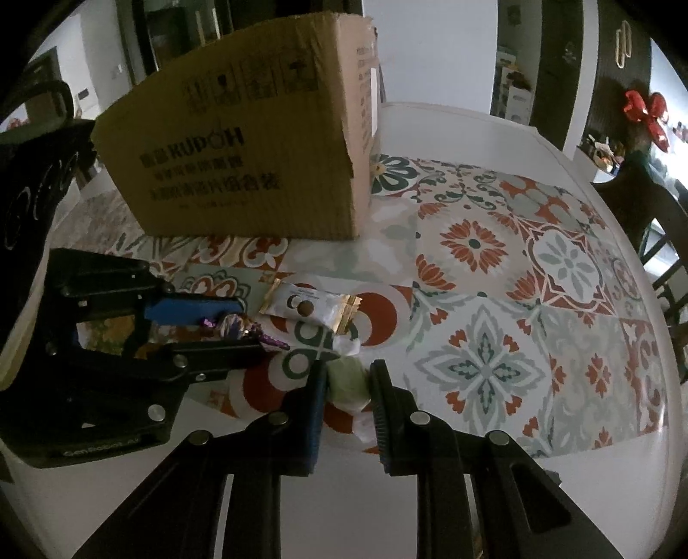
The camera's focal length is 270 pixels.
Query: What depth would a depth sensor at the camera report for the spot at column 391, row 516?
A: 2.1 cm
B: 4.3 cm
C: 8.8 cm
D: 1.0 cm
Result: C
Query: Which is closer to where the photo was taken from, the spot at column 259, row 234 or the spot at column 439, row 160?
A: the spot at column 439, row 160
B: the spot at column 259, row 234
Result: B
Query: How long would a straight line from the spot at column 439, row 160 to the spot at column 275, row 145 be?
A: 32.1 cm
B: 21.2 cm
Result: B
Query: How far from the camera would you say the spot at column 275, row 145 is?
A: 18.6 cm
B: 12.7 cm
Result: B
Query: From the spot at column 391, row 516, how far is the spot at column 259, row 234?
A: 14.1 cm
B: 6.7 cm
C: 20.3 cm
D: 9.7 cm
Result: C
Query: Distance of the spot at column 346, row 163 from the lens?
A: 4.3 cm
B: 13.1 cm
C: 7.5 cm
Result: B
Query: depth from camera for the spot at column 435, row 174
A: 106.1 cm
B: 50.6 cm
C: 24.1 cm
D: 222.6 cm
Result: C
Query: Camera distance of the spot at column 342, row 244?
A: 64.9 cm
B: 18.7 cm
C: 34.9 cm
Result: B
